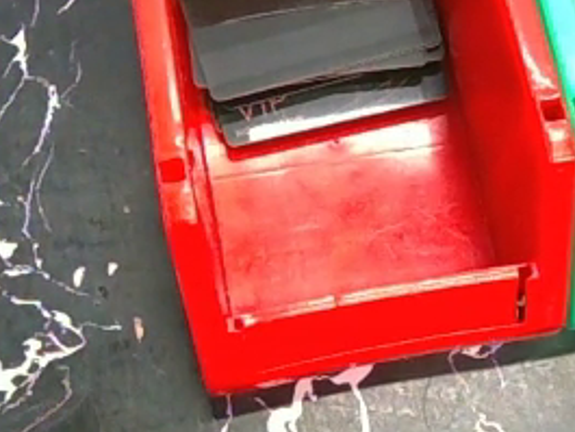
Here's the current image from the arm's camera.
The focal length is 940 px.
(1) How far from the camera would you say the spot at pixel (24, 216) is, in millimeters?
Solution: approx. 349 mm
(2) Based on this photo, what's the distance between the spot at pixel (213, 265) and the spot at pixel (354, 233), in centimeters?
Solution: approx. 7.7 cm
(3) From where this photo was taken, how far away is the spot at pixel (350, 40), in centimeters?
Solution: approx. 35.1 cm
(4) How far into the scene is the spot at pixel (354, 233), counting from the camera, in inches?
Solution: approx. 13.5 in
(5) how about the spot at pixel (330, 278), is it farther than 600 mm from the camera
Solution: no
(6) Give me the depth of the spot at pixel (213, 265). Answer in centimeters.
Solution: approx. 28.3 cm
